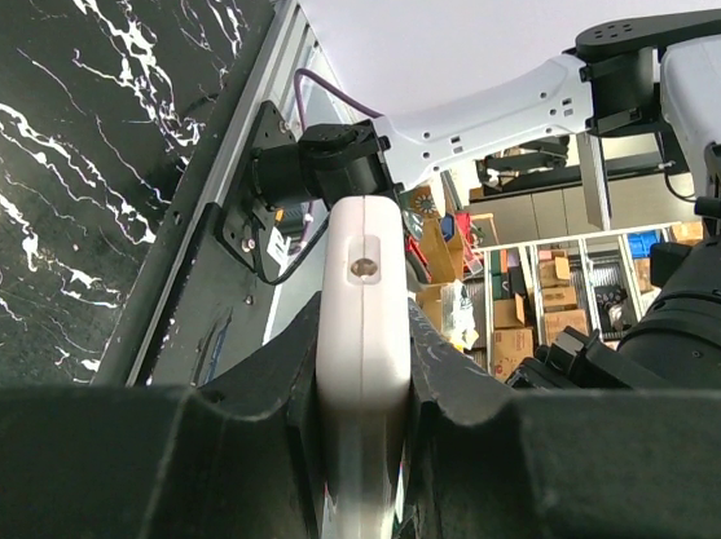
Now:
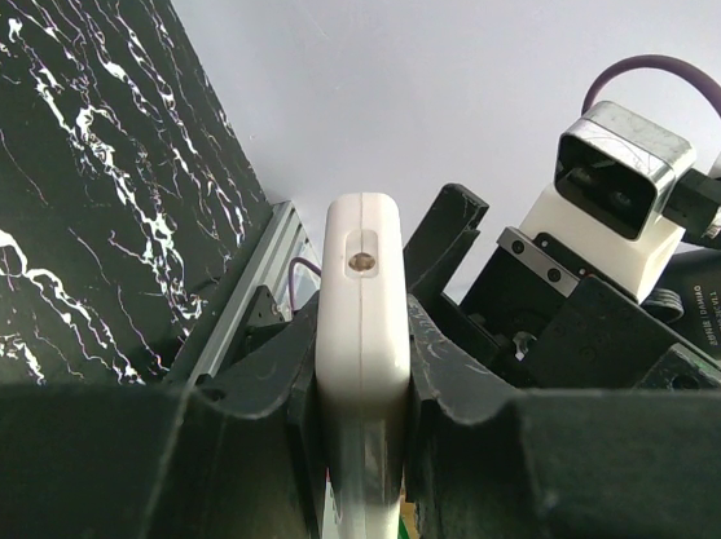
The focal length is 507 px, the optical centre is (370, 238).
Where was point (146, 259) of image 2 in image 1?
[125, 81]
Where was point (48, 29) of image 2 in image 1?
out of view
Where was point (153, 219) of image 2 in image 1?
[125, 30]
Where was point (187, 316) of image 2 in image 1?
[183, 142]
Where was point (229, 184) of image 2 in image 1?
out of view
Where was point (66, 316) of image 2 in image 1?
[40, 155]
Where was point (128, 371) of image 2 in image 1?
[125, 208]
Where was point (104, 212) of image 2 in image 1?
[60, 26]
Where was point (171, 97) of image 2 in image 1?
out of view
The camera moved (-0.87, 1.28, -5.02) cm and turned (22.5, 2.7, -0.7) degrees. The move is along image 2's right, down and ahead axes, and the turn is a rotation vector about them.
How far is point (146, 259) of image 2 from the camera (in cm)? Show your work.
Match in image 1: (125, 81)
Lens distortion: small
Without the rotation = (125, 81) rotated by (-22.5, -2.7, 0.7) degrees = (107, 281)
Parallax in x = 107 − 146 = -39 px
Pixels from centre = 107 − 370 = -263 px
Depth = (focal length × move right − pixels from centre × move ahead) / parallax = (507 × (-0.87) − (-263) × (-5.02)) / (-39) = (-441.09 − 1320.26) / (-39) = -1761.35 / (-39) = 45.2 cm
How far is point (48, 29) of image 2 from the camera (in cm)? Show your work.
Match in image 1: out of view, so can't triangulate
Depth by eye ≈ 40.0 cm
